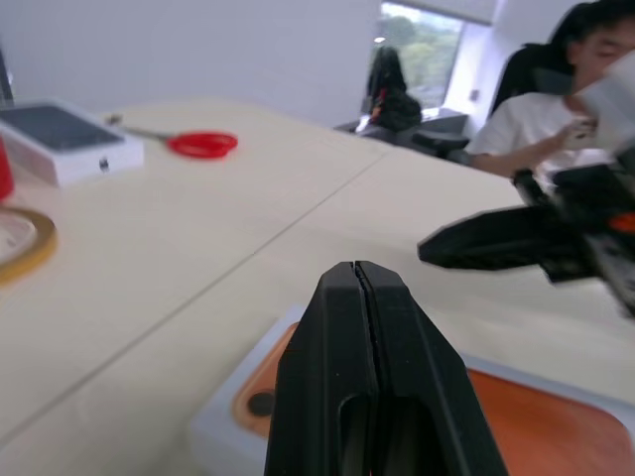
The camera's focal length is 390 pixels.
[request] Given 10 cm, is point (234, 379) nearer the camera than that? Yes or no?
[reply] No
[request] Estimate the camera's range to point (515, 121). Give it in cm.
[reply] Roughly 101.0 cm.
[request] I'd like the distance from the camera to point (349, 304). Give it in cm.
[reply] About 7.2 cm.
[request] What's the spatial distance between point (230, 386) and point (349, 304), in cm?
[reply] Around 14.0 cm, point to point.
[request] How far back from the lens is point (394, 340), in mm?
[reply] It's about 65 mm away.
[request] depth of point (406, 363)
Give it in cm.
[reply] Point (406, 363) sits about 6.1 cm away.
